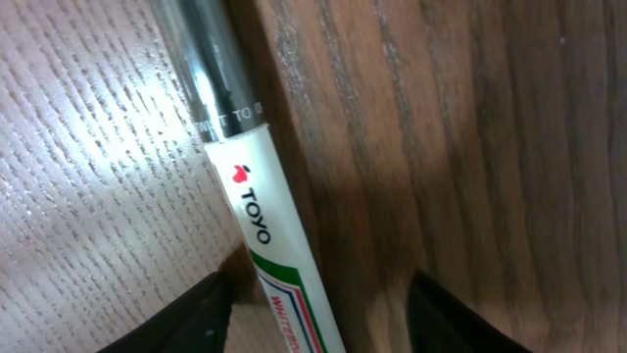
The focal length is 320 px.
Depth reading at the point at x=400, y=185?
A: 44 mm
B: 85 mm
B
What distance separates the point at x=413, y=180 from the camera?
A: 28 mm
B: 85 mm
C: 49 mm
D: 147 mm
B
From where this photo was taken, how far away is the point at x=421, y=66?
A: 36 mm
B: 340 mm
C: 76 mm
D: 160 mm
C
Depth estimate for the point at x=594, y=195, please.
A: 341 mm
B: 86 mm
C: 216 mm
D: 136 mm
B
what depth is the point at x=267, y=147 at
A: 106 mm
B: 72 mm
B
